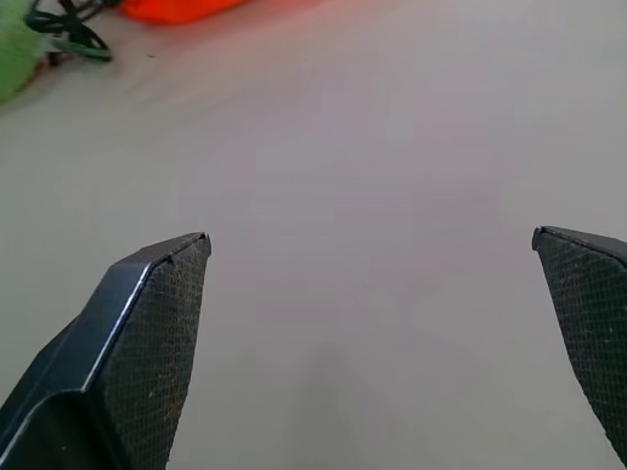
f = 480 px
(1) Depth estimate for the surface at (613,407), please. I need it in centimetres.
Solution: approximately 7.3 cm
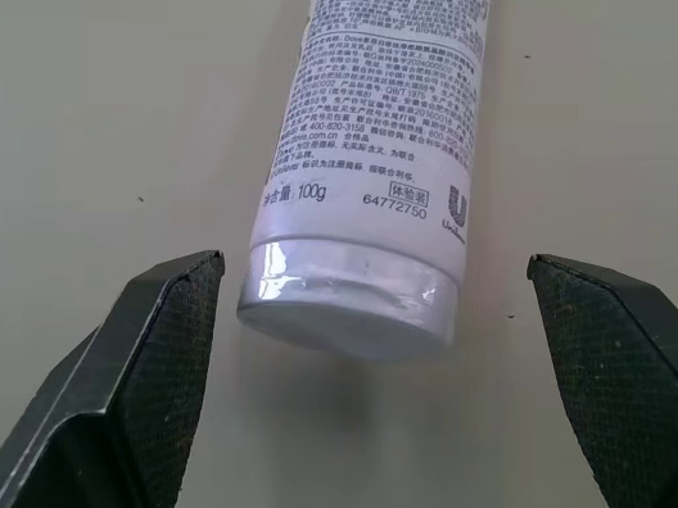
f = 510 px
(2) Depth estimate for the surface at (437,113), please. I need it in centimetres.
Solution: approximately 10.9 cm
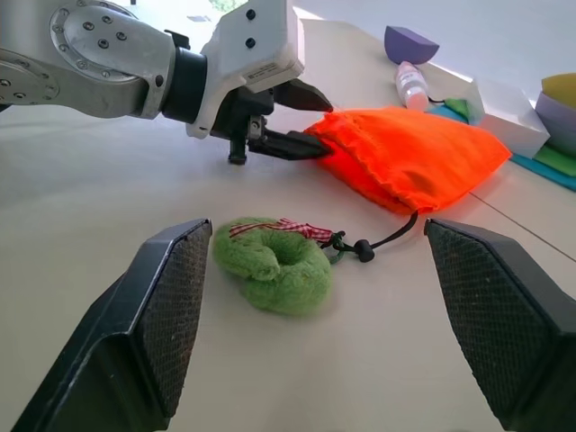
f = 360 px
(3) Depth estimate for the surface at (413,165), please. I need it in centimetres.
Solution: approximately 29.1 cm
